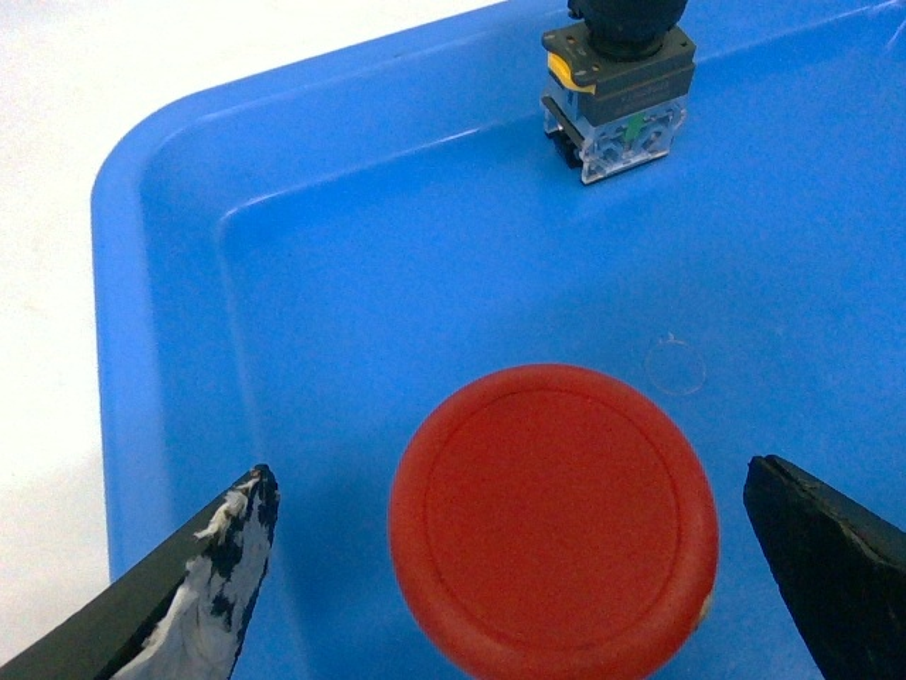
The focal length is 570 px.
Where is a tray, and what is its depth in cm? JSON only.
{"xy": [344, 234], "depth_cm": 18.2}
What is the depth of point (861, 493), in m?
0.13
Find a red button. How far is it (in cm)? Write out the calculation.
Position in the image: (555, 517)
Endpoints: (390, 522), (715, 522)
Apparent size = 715 - 390 = 325 px
Actual size ≈ 3.8 cm
Depth = focal length * actual size / apparent size = 570 * 3.8 / 325 = 6.7 cm
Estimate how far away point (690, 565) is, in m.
0.06
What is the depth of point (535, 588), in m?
0.06
